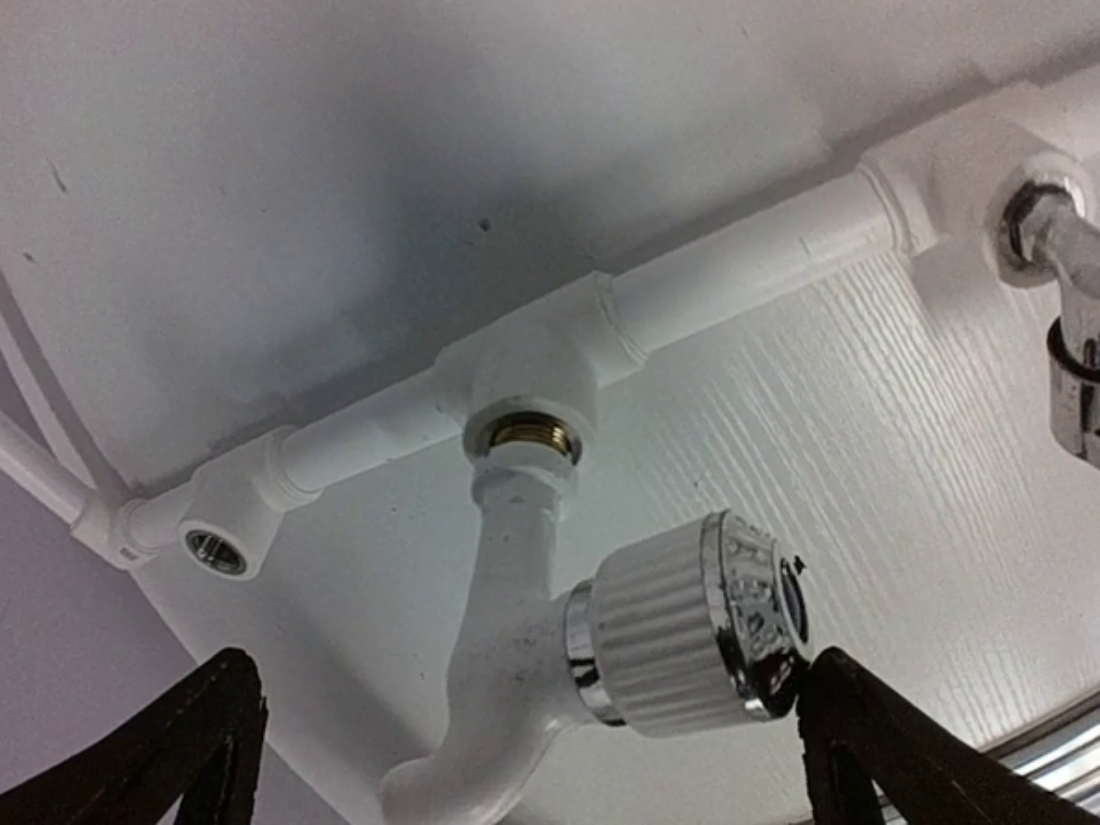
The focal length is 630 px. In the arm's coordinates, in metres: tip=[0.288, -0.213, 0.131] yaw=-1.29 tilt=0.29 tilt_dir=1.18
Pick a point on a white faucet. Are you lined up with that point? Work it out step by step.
White faucet: at (516, 640)
Going straight down, the gripper lands at: (547, 664)
Error right in the picture ≈ -0.008 m
Error up in the picture ≈ -0.001 m
Picture right, in the arm's axes = (cos(yaw), sin(yaw)) = (cos(-1.29), sin(-1.29)) = (0.277, -0.961)
Picture up, in the arm's axes = (-sin(yaw), cos(yaw)) = (0.961, 0.277)
Move = error right × picture right + error up × picture up = -0.008 × (0.277, -0.961) + (-0.001) × (0.961, 0.277) = (-0.003, 0.007) m
Target = tip + move = (0.288, -0.213) + (-0.003, 0.007) = (0.285, -0.206) m
Length of the move = √((-0.003)² + 0.007²) = 0.008 m
Lined up (within 0.02 m)? 0.008 < 0.02, so yes
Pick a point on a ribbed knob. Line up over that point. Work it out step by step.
Ribbed knob: at (690, 651)
Going straight down, the gripper lands at: (547, 664)
Error right in the picture ≈ 0.023 m
Error up in the picture ≈ 0.012 m
Picture right, in the arm's axes = (cos(yaw), sin(yaw)) = (cos(-1.29), sin(-1.29)) = (0.277, -0.961)
Picture up, in the arm's axes = (-sin(yaw), cos(yaw)) = (0.961, 0.277)
Move = error right × picture right + error up × picture up = 0.023 × (0.277, -0.961) + 0.012 × (0.961, 0.277) = (0.018, -0.019) m
Target = tip + move = (0.288, -0.213) + (0.018, -0.019) = (0.306, -0.232) m
Length of the move = √(0.018² + (-0.019)²) = 0.026 m
Lined up before the move (within 0.02 m)? 0.026 ≥ 0.02, so no
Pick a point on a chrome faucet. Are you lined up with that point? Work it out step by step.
Chrome faucet: at (1071, 304)
Going straight down, the gripper lands at: (547, 664)
Error right in the picture ≈ 0.107 m
Error up in the picture ≈ 0.060 m
Picture right, in the arm's axes = (cos(yaw), sin(yaw)) = (cos(-1.29), sin(-1.29)) = (0.277, -0.961)
Picture up, in the arm's axes = (-sin(yaw), cos(yaw)) = (0.961, 0.277)
Move = error right × picture right + error up × picture up = 0.107 × (0.277, -0.961) + 0.060 × (0.961, 0.277) = (0.087, -0.086) m
Target = tip + move = (0.288, -0.213) + (0.087, -0.086) = (0.375, -0.299) m
Length of the move = √(0.087² + (-0.086)²) = 0.122 m
Lined up (within 0.02 m)? 0.122 ≥ 0.02, so no
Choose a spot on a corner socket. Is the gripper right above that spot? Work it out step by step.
Corner socket: at (216, 551)
Going straight down, the gripper lands at: (547, 664)
Error right in the picture ≈ -0.156 m
Error up in the picture ≈ -0.055 m (as if seen from straight overhead; perspective puts the point's pixel above the landing spot)
Picture right, in the arm's axes = (cos(yaw), sin(yaw)) = (cos(-1.29), sin(-1.29)) = (0.277, -0.961)
Picture up, in the arm's axes = (-sin(yaw), cos(yaw)) = (0.961, 0.277)
Move = error right × picture right + error up × picture up = -0.156 × (0.277, -0.961) + (-0.055) × (0.961, 0.277) = (-0.096, 0.135) m
Target = tip + move = (0.288, -0.213) + (-0.096, 0.135) = (0.192, -0.078) m
Length of the move = √((-0.096)² + 0.135²) = 0.166 m
Lined up (within 0.02 m)? 0.166 ≥ 0.02, so no
